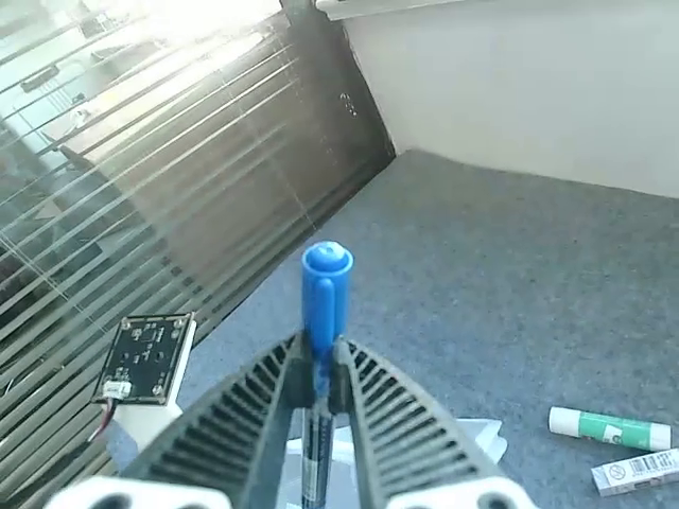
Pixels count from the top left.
Distance from camera to point [59, 118] minus distance to the blue pen at [321, 303]: what is it in mm? Leave out the unit.

443

Please report the distance between the lens and the glue stick at [608, 429]. Measure in mm. Leave out the unit.

356

Estimate the distance from the camera to point [221, 211]. Measure in mm. Leave out the unit.

699

Checking: how far is point [662, 397] from my camera right now in mm? Leave out the unit.

371

Say how far the glue stick at [608, 429] is from the blue pen at [321, 303]. Measure in mm. Leave out the unit.

335

How much is the distance from point [564, 464] to point [199, 479] in mm? Leave out the unit.

365

distance camera point [410, 424]
Measure in mm. Leave out the unit.

91

